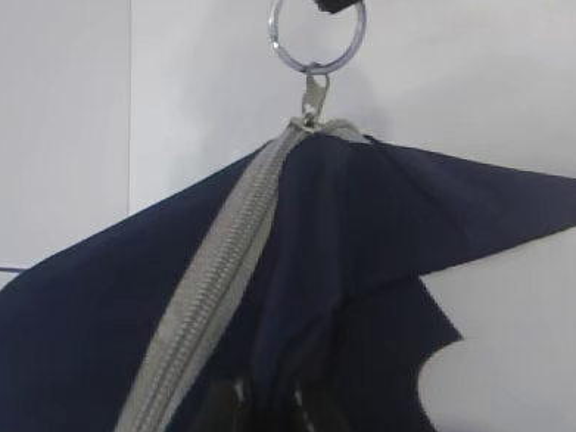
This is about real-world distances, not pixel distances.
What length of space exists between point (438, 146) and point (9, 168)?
30.7 cm

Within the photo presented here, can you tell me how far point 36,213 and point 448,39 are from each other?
0.31 m

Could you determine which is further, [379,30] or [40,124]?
[40,124]

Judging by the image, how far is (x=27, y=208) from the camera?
1.679 ft

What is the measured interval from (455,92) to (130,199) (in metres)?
0.30

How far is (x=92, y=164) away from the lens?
1.815 ft

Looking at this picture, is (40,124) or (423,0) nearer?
(423,0)

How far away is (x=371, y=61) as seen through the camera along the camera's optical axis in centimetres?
40.0

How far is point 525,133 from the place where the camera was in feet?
1.07

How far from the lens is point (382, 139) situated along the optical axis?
0.39m

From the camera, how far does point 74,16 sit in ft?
1.84

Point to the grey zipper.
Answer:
[204, 308]

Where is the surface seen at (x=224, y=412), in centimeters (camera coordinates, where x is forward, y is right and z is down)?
(10.3, -0.9, 2.8)

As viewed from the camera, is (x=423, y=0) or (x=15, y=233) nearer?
(x=423, y=0)

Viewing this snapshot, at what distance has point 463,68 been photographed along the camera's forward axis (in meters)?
0.35

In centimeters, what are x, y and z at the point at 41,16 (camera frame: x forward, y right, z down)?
(54.3, -18.4, -14.8)

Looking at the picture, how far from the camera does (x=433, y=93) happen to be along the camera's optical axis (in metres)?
0.37

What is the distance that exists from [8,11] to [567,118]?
1.305 feet
